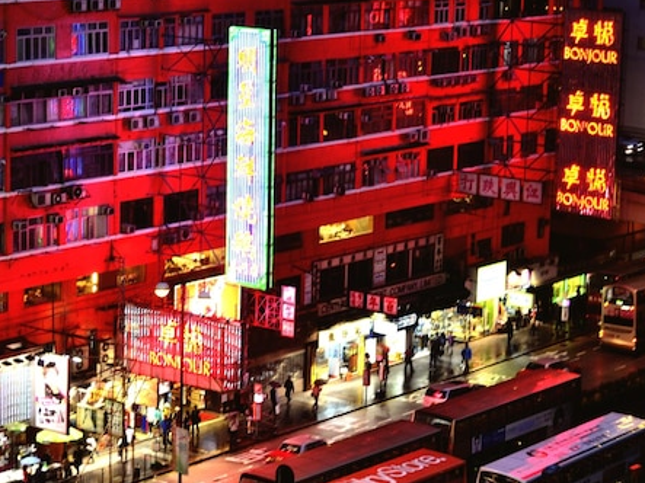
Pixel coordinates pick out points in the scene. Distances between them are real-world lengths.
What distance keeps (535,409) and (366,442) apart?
33.7 feet

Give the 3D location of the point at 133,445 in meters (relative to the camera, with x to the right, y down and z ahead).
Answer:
(-7.87, 8.50, 76.28)

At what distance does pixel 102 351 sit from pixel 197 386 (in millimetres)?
4579

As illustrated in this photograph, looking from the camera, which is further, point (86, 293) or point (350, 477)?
point (86, 293)

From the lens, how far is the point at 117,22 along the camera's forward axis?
7653 cm

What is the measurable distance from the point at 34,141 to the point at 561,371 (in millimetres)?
24507

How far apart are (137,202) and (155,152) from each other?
2370 mm

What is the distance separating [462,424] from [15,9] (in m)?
23.7

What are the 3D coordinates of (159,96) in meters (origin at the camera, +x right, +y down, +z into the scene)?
(-7.01, -6.22, 79.03)

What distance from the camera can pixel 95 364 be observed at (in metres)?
77.2

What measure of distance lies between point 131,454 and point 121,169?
12.1 metres

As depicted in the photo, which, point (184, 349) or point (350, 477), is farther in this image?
point (184, 349)

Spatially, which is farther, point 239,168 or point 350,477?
point 239,168

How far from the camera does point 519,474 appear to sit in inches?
2536

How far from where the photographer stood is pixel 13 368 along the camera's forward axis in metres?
70.7

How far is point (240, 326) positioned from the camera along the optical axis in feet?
245

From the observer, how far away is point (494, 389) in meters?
75.4

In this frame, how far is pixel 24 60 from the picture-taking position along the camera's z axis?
239 feet

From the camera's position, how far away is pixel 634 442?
70.3 metres

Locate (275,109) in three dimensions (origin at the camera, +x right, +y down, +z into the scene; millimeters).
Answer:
(-1932, -5463, 76358)

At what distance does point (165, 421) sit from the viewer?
77.8 m
